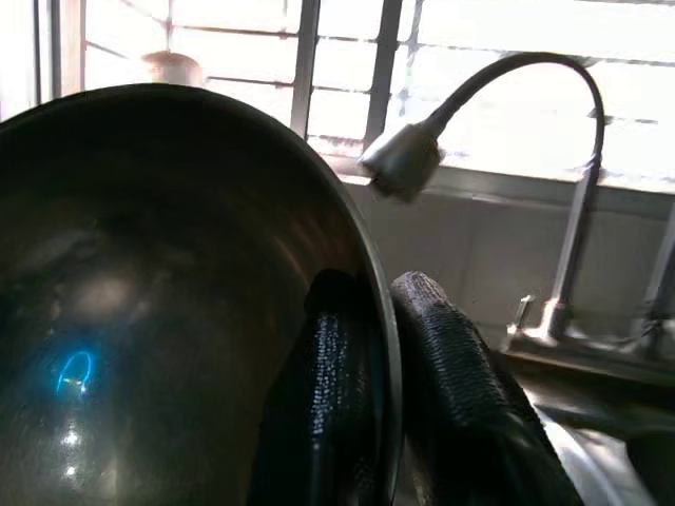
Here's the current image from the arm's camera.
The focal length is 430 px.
For this image, is the camera closer to the spot at 340,365 or not, when compared with the spot at 53,37? Answer in JSON. -> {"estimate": true}
what is distance of the spot at 524,320 to the camera
Measure in m. Answer in JSON. -> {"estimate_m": 0.421}
Calculate the distance from the spot at 524,320 to the spot at 487,372. Measure in m. Answer in JSON. -> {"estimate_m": 0.398}
Estimate the camera's range to the spot at 487,372. Measure in m. Answer in JSON. -> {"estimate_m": 0.062}
Which one's nearer, the spot at 154,244 or the spot at 53,20? Answer in JSON. -> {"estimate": "spot at 154,244"}
